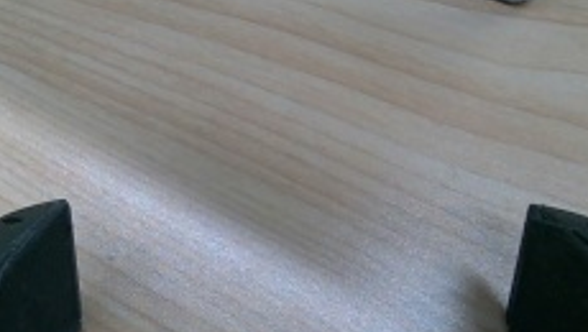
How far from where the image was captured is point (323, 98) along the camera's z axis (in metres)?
0.128

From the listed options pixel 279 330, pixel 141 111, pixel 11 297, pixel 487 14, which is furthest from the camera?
pixel 487 14

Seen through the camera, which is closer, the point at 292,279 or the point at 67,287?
the point at 67,287

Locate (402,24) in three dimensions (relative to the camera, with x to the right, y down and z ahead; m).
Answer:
(0.026, -0.034, 0.142)

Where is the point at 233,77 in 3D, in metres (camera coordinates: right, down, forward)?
(-0.014, -0.020, 0.130)

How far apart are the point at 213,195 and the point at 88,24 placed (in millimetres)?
58

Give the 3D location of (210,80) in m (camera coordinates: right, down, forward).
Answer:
(-0.019, -0.019, 0.129)

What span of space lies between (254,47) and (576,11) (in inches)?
3.21

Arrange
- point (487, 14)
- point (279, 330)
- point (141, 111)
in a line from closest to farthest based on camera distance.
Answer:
point (279, 330) → point (141, 111) → point (487, 14)

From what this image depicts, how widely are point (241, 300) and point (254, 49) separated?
62 millimetres

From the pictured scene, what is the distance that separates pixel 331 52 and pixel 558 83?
0.053 m

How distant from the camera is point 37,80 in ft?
0.411

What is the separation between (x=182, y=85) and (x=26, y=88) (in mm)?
36

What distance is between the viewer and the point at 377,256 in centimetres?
10.8

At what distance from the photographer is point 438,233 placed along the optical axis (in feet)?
0.368

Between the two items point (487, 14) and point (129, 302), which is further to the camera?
point (487, 14)

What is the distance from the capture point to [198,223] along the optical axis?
0.109 meters

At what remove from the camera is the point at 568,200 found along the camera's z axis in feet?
0.389

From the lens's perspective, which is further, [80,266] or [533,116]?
[533,116]

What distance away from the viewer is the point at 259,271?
0.105 m

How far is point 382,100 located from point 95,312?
0.076 metres

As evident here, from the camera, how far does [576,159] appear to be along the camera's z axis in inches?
4.88

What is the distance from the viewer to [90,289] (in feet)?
0.330
